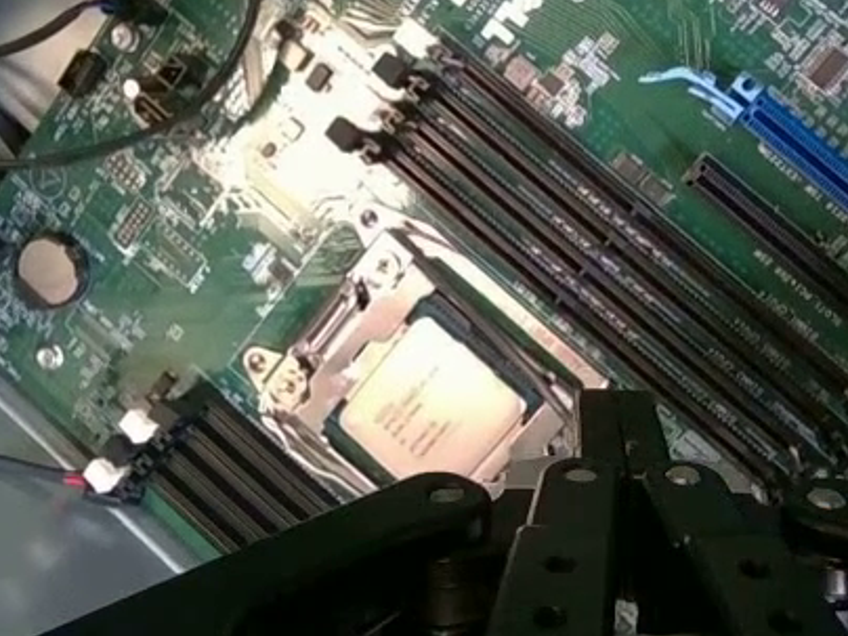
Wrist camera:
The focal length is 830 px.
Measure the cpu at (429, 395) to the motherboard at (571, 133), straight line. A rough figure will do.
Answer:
3 inches
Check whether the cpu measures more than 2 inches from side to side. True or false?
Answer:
false
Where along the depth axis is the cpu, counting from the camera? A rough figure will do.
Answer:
9 inches
